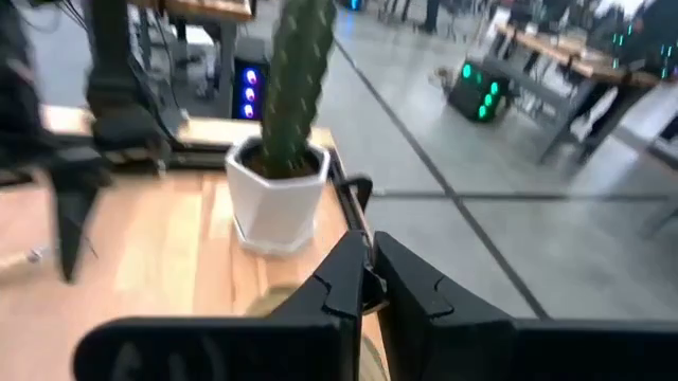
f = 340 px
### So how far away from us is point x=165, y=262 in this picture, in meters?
The depth is 0.463 meters.

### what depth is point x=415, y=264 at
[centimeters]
About 8.0 centimeters from the camera.

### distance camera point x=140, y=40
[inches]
It's roughly 19.6 inches from the lens.

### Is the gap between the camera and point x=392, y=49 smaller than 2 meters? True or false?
False.

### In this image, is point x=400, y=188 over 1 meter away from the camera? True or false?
True.

